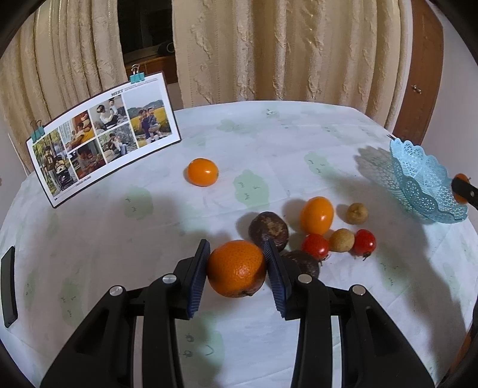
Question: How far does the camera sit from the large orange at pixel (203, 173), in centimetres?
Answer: about 22.4cm

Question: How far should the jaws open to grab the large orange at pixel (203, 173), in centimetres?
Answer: about 4.0cm

